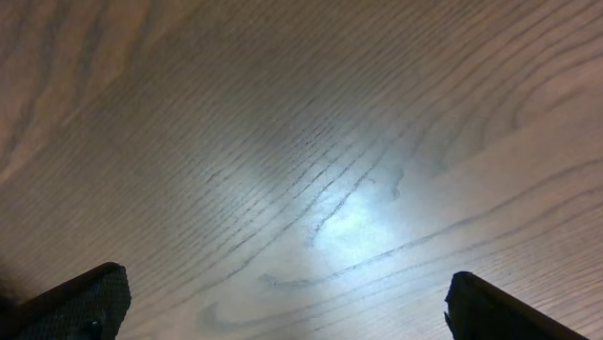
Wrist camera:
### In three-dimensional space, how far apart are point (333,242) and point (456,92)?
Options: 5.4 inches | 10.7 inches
5.4 inches

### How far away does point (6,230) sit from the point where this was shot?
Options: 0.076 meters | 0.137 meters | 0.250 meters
0.250 meters

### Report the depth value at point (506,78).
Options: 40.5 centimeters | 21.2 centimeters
21.2 centimeters

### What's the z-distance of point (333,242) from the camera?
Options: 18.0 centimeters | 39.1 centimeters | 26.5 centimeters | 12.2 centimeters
26.5 centimeters

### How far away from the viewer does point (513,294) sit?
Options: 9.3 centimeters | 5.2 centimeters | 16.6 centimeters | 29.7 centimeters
29.7 centimeters

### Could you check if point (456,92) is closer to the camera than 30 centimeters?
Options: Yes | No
Yes

